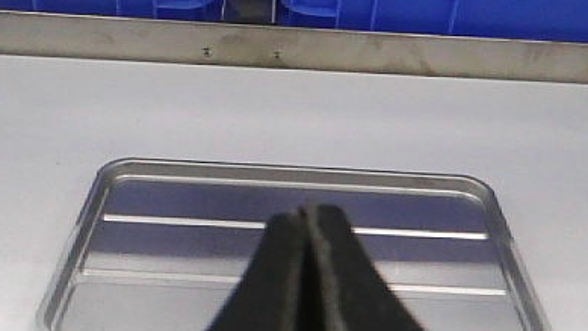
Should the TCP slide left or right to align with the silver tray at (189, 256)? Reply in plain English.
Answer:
Left, no doubt.
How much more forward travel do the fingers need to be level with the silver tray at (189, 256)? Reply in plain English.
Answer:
23.3 centimeters along the approach axis.
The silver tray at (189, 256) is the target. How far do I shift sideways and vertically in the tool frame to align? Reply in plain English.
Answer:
Go 5.9 centimeters to the left and 16.1 centimeters down.
